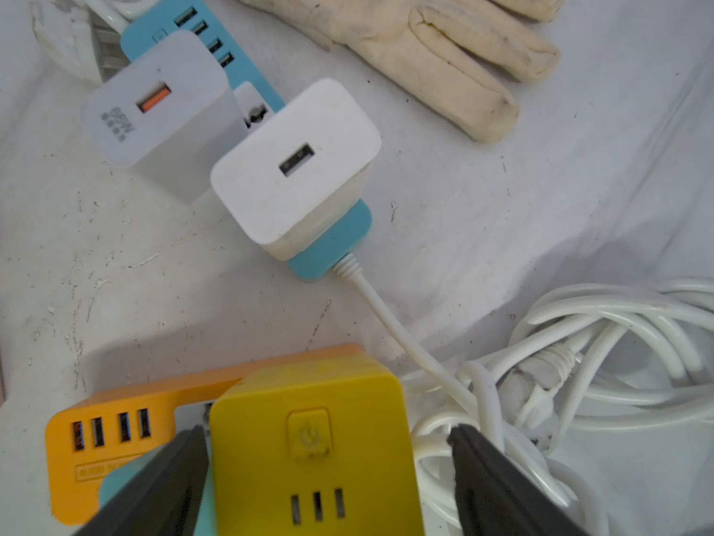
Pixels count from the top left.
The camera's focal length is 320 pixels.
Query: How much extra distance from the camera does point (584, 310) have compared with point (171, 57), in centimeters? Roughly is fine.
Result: Approx. 7 centimetres.
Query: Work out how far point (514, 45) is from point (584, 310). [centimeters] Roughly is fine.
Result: Approx. 14 centimetres.
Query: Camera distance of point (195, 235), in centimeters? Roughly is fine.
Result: Approx. 18 centimetres.
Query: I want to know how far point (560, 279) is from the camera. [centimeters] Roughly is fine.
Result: Approx. 21 centimetres.
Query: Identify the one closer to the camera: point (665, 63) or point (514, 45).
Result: Point (514, 45).
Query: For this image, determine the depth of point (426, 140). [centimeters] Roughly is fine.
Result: Approx. 20 centimetres.
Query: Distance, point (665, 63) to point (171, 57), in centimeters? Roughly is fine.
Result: Approx. 29 centimetres.
